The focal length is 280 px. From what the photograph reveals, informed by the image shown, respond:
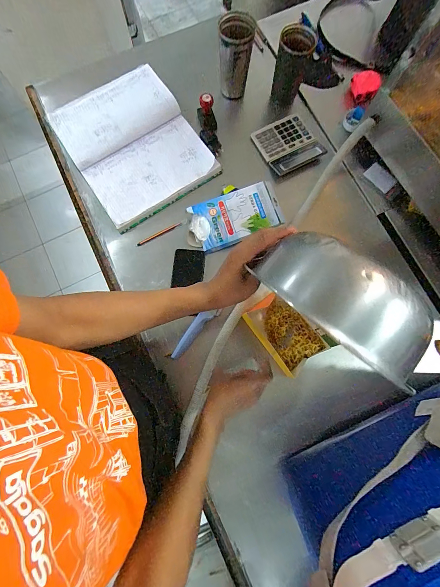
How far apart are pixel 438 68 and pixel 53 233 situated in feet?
5.713

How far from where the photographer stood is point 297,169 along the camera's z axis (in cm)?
72.6

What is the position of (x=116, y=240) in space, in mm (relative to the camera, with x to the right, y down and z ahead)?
(-257, -131, 690)

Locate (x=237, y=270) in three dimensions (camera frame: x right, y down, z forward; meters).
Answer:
(0.027, -0.035, 0.429)

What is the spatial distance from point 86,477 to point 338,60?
1155 mm

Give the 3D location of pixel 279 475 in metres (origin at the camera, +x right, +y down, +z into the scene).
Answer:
(0.128, 0.388, 0.593)

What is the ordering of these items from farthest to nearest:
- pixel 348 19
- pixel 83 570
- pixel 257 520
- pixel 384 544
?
pixel 348 19 > pixel 257 520 > pixel 384 544 > pixel 83 570

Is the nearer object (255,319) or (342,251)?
(342,251)

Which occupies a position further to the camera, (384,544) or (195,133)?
(195,133)

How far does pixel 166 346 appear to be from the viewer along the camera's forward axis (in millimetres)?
642

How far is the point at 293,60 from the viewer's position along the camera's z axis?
0.745 meters

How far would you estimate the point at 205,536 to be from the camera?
28.93 inches

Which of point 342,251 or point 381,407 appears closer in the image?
point 342,251

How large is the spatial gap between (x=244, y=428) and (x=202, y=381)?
15.8 centimetres

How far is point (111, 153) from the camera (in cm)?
72.0

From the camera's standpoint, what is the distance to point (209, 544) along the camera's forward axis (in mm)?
717

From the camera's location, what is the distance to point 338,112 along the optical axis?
75.9 centimetres

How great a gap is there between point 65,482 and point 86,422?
53 mm

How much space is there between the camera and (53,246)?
1558 millimetres

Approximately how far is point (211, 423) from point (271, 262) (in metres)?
0.286

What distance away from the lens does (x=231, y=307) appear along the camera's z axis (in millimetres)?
653

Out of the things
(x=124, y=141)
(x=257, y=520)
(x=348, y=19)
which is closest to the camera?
(x=257, y=520)

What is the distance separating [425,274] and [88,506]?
845 millimetres
